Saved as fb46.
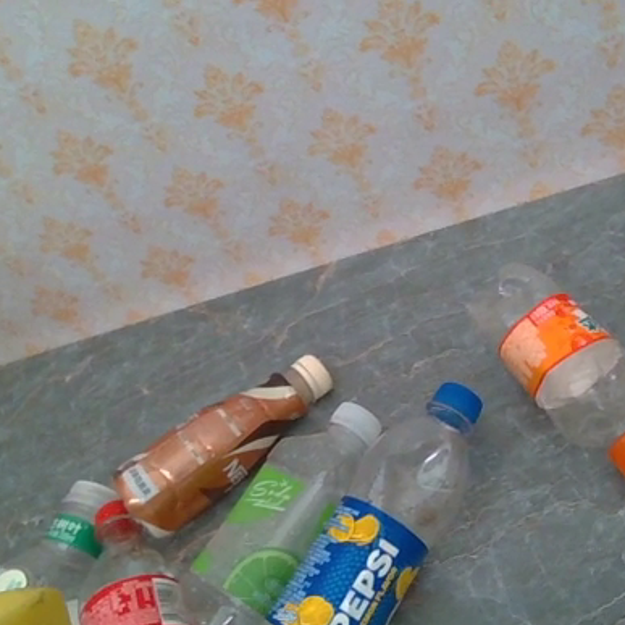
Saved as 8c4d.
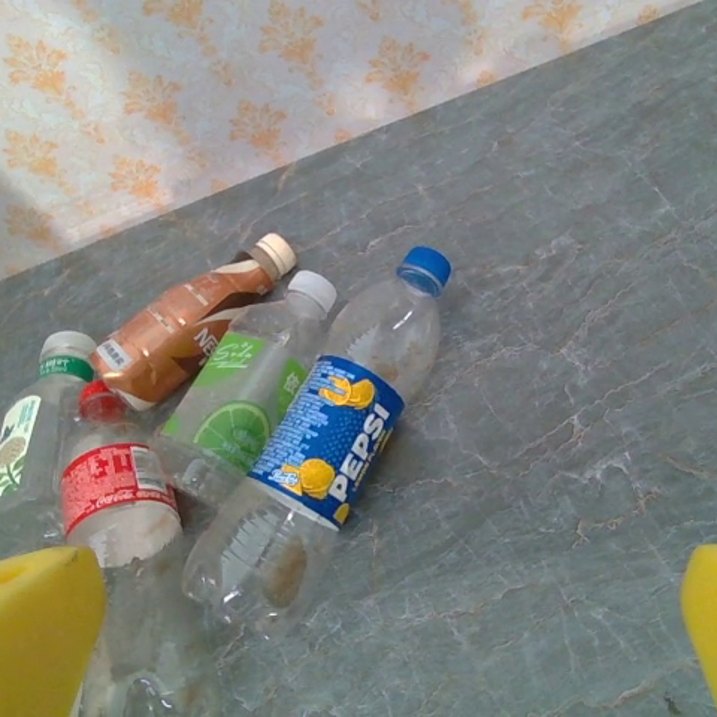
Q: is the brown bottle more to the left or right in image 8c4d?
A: left
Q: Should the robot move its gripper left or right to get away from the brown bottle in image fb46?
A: right
